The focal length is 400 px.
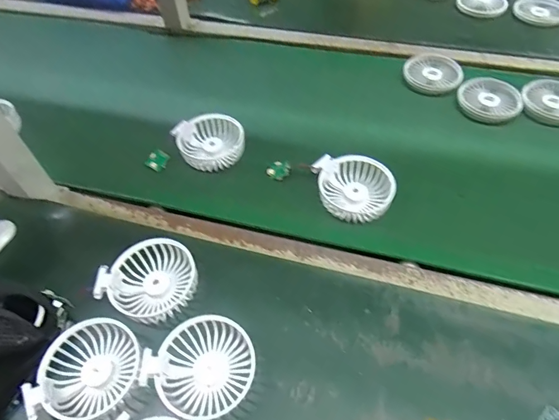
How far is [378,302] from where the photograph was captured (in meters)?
0.418

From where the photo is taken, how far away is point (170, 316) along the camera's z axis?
1.377 ft

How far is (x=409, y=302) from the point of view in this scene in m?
0.416

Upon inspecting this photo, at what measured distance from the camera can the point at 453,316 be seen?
40.4 centimetres

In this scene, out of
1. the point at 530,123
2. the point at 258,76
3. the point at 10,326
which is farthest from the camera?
the point at 258,76

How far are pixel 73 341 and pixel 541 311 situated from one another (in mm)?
469

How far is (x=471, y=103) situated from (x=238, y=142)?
0.355m

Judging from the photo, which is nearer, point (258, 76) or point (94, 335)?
point (94, 335)

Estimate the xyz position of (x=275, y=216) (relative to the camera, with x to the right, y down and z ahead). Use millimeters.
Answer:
(-5, 9, 572)

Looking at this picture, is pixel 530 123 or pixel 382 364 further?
pixel 530 123

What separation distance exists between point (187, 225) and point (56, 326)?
0.174m

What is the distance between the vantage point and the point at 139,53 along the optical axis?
88.5cm

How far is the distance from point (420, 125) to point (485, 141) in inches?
3.59

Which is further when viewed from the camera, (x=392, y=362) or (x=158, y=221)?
(x=158, y=221)

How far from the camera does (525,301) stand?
0.412 m

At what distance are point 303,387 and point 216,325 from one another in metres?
0.102

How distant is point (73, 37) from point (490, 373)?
951 millimetres

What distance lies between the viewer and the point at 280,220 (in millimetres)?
571

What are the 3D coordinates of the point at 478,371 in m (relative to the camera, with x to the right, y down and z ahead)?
(0.186, 0.150, 0.375)

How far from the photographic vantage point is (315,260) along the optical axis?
453 millimetres

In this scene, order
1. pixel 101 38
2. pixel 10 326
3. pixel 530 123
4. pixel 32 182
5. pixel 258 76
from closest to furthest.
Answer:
pixel 10 326 < pixel 32 182 < pixel 530 123 < pixel 258 76 < pixel 101 38

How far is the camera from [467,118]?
0.593 m

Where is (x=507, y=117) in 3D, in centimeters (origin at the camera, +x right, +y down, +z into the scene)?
(32.7, -13.2, 57.6)
